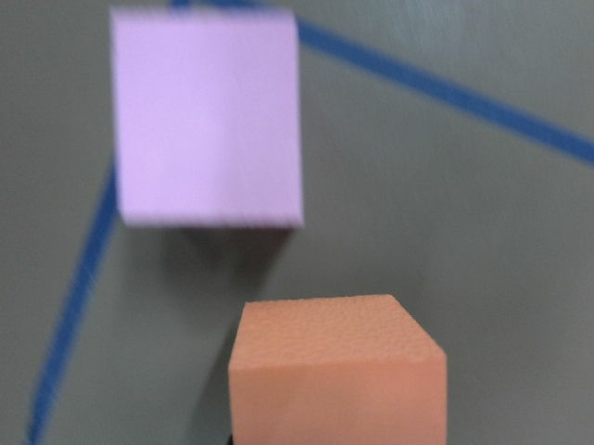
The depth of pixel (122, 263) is one hundred ninety-four millimetres.
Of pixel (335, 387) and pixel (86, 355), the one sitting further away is pixel (86, 355).
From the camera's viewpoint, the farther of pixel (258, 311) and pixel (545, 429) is pixel (545, 429).
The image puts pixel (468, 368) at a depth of one hundred ninety-seven millimetres.
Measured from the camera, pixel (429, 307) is one hundred ninety-six millimetres away.
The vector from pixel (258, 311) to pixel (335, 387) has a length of fifty-two millimetres.
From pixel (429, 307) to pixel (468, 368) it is thirty-four millimetres.
